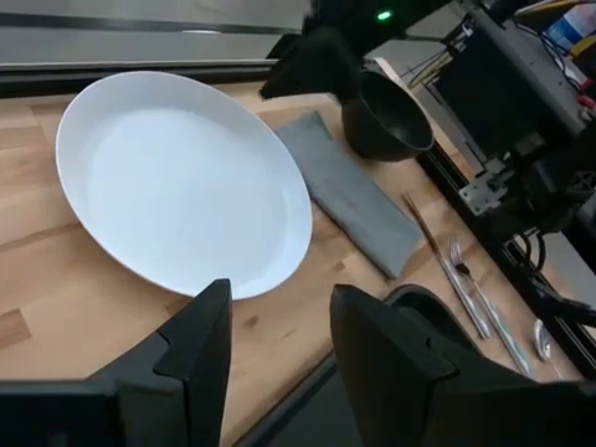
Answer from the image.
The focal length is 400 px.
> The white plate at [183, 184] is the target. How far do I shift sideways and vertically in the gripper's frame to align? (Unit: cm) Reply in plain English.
To line the gripper up with the white plate at [183, 184] in its own frame, it should move 7.5cm to the left and 4.3cm down.
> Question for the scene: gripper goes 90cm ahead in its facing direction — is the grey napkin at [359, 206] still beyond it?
No
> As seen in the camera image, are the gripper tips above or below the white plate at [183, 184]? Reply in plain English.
In the camera image, the gripper tips are below the white plate at [183, 184].
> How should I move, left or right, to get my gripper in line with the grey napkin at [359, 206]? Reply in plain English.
To grasp the grey napkin at [359, 206], the jaws have to slide right.
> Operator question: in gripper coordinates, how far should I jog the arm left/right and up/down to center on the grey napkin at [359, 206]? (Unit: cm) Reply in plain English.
To line the gripper up with the grey napkin at [359, 206] in its own frame, it should move 13.9cm to the right and 10.0cm down.
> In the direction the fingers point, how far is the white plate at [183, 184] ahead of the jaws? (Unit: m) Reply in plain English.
In the gripper's forward direction, the gap from the tips to the white plate at [183, 184] measures 0.304m.
